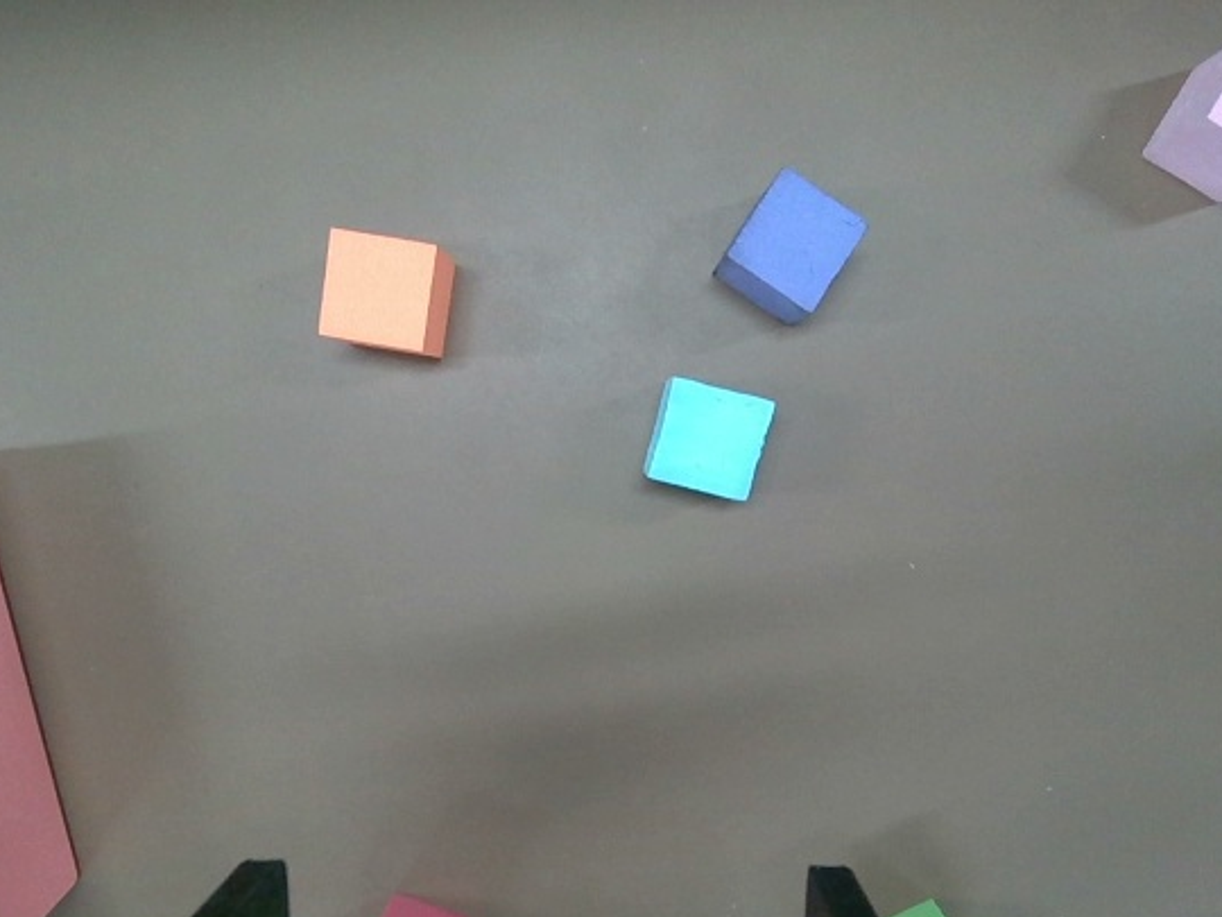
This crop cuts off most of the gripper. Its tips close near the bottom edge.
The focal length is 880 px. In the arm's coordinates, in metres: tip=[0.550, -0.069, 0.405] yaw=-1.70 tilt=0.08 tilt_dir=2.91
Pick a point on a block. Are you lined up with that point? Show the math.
Block: pixel (784, 261)
Where the gripper would land: (595, 544)
Offset right in the image ~ 0.110 m
Offset up in the image ~ 0.165 m
Image right, in the arm's axes = (cos(yaw), sin(yaw)) = (cos(-1.70), sin(-1.70)) = (-0.129, -0.992)
Image up, in the arm's axes = (-sin(yaw), cos(yaw)) = (0.992, -0.129)
Move = offset right * image right + offset up * image up = 0.110 * (-0.129, -0.992) + 0.165 * (0.992, -0.129) = (0.149, -0.130) m
Goal = tip + move = (0.550, -0.069) + (0.149, -0.130) = (0.699, -0.199) m
Distance to move = sqrt(0.149**2 + (-0.130)**2) = 0.198 m
Lined up (within 0.02 m)? 0.198 >= 0.02, so no
